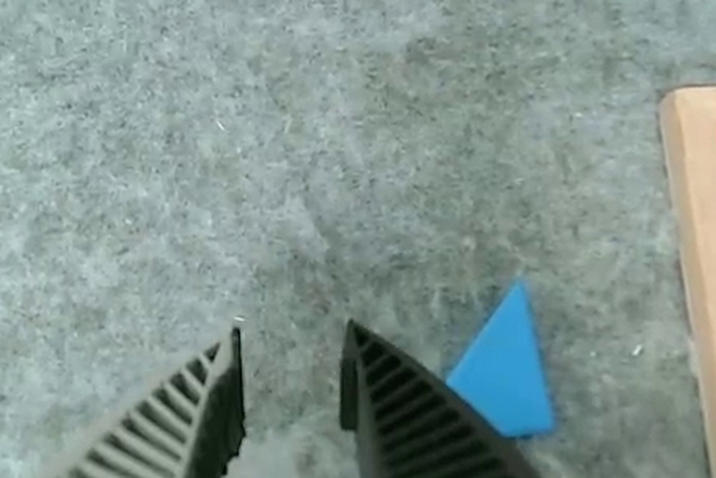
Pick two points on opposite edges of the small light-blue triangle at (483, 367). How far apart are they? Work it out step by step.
Real span ≈ 2.2 cm
Opposite edges: (446, 376), (539, 355)
Span in the image = √((539 − 446)² + (376 − 355)²) = 95 px
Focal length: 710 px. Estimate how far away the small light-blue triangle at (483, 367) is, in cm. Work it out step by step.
Depth = focal length × real span / span in the image = 710 × 2.2 / 95 = 16.4 cm
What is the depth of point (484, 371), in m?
0.16
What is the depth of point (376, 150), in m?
0.19
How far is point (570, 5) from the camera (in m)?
0.20
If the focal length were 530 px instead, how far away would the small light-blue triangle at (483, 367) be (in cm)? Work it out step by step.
Depth = focal length × real span / span in the image = 530 × 2.2 / 95 = 12.3 cm
